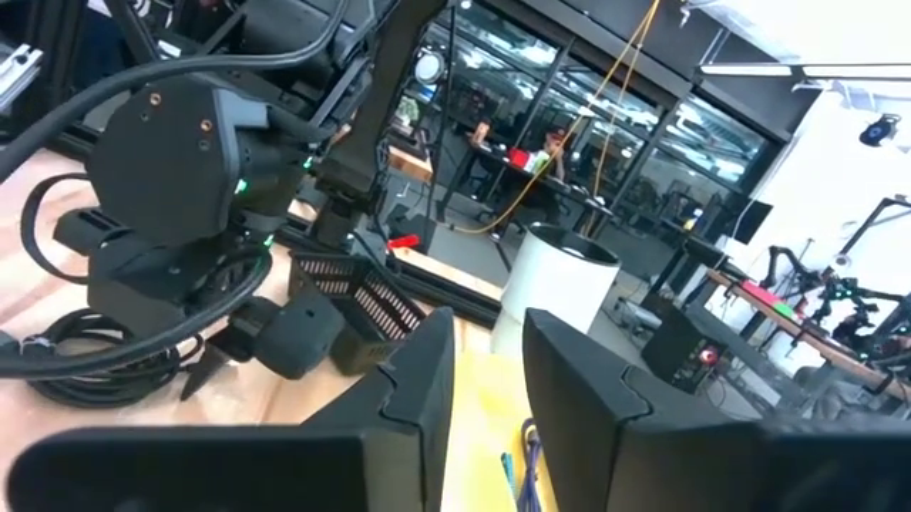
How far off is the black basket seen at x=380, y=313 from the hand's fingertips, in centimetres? 44 cm
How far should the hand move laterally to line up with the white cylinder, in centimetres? 10 cm right
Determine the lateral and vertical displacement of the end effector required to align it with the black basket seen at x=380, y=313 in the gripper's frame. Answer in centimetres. 10 cm left; 20 cm down
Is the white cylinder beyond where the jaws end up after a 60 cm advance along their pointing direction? Nope
